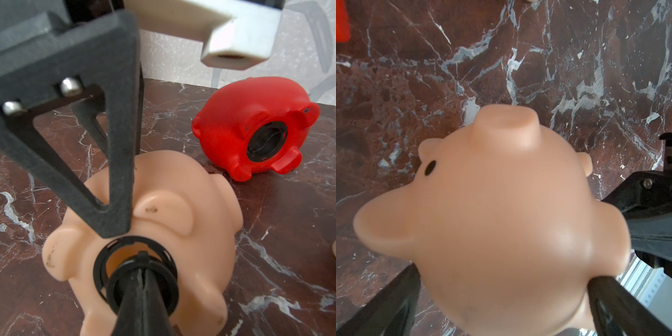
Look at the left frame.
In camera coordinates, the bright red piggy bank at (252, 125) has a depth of 176mm.
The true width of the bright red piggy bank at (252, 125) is 114mm.
